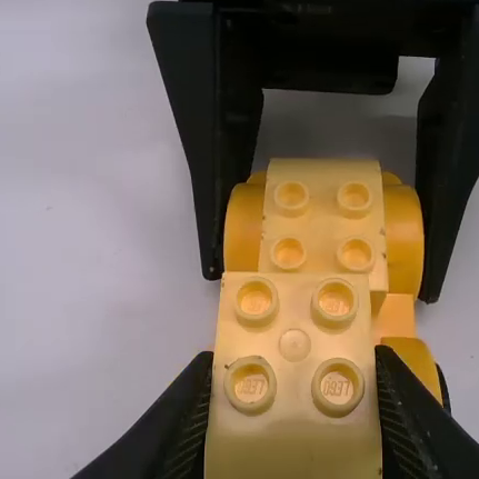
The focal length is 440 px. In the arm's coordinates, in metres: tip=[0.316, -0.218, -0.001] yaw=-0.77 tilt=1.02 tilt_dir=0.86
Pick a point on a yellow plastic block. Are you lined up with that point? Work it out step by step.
Yellow plastic block: pixel (293, 412)
Where the gripper would land, going straight down: (294, 373)
Error right in the image ≈ 0.001 m
Error up in the image ≈ -0.010 m
Image right, in the arm's axes = (cos(yaw), sin(yaw)) = (cos(-0.77), sin(-0.77)) = (0.718, -0.696)
Image up, in the arm's axes = (-sin(yaw), cos(yaw)) = (0.696, 0.718)
Move = error right × image right + error up × image up = 0.001 × (0.718, -0.696) + (-0.010) × (0.696, 0.718) = (-0.006, -0.008) m
New position = tip + move = (0.316, -0.218) + (-0.006, -0.008) = (0.310, -0.226) m
Distance to move = √((-0.006)² + (-0.008)²) = 0.010 m
Lined up (within 0.02 m)? 0.010 < 0.02, so yes
